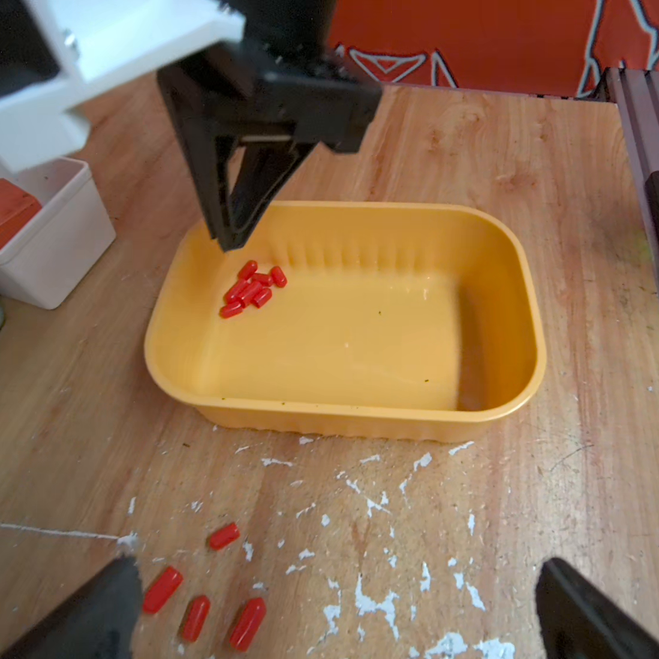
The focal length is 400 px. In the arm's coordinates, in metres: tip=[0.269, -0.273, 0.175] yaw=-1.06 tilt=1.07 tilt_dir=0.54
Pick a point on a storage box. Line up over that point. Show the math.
Storage box: pixel (399, 340)
Spot straight below the gripper: (349, 613)
Error right in the image ≈ 0.045 m
Error up in the image ≈ 0.171 m
Image right, in the arm's axes = (cos(yaw), sin(yaw)) = (cos(-1.06), sin(-1.06)) = (0.489, -0.872)
Image up, in the arm's axes = (-sin(yaw), cos(yaw)) = (0.872, 0.489)
Move = error right × image right + error up × image up = 0.045 × (0.489, -0.872) + 0.171 × (0.872, 0.489) = (0.171, 0.044) m
Target = tip + move = (0.269, -0.273) + (0.171, 0.044) = (0.440, -0.229) m
Distance to move = √(0.171² + 0.044²) = 0.177 m
Already lined up (within 0.02 m)? 0.177 ≥ 0.02, so no
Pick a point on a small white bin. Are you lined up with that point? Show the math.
Small white bin: pixel (35, 271)
Spot straight below the gripper: (349, 613)
Error right in the image ≈ -0.239 m
Error up in the image ≈ 0.214 m
Image right, in the arm's axes = (cos(yaw), sin(yaw)) = (cos(-1.06), sin(-1.06)) = (0.489, -0.872)
Image up, in the arm's axes = (-sin(yaw), cos(yaw)) = (0.872, 0.489)
Move = error right × image right + error up × image up = -0.239 × (0.489, -0.872) + 0.214 × (0.872, 0.489) = (0.070, 0.313) m
Target = tip + move = (0.269, -0.273) + (0.070, 0.313) = (0.339, 0.040) m
Distance to move = √(0.070² + 0.313²) = 0.321 m
Lined up (within 0.02 m)? 0.321 ≥ 0.02, so no
